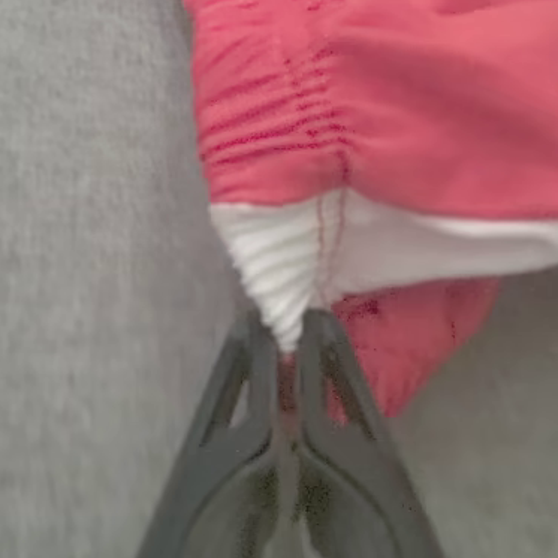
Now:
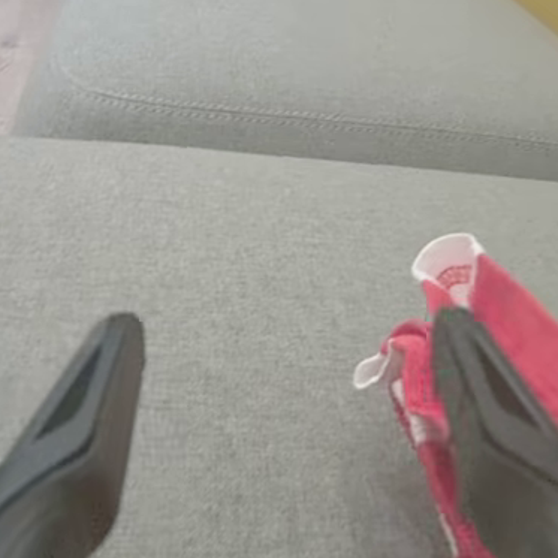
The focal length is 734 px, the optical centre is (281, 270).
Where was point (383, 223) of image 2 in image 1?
out of view
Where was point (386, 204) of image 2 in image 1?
out of view
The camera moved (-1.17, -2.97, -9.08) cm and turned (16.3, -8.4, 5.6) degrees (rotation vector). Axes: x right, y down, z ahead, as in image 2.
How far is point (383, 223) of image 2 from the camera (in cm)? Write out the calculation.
In image 1: out of view, so can't triangulate
Depth ≈ 35.3 cm
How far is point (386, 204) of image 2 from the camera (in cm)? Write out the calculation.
In image 1: out of view, so can't triangulate
Depth ≈ 37.5 cm
